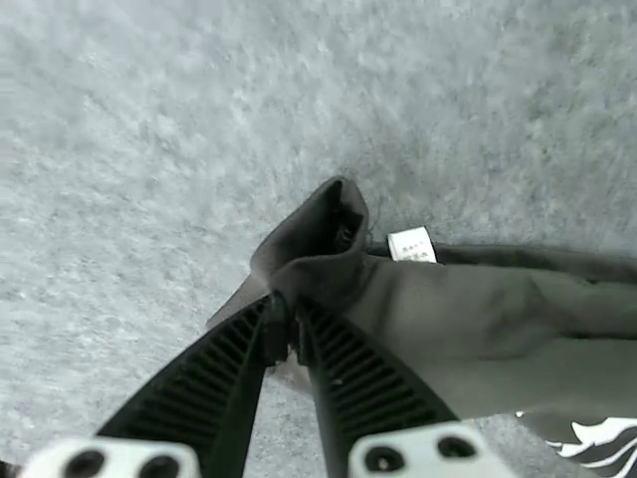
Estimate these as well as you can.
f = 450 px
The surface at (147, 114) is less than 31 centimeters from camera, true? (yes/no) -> Yes
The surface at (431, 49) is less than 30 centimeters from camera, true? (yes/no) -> Yes
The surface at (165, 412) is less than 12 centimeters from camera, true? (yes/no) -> Yes
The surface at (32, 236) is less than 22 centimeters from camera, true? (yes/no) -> Yes
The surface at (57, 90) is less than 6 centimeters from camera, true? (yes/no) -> No
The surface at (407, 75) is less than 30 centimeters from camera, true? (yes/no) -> Yes
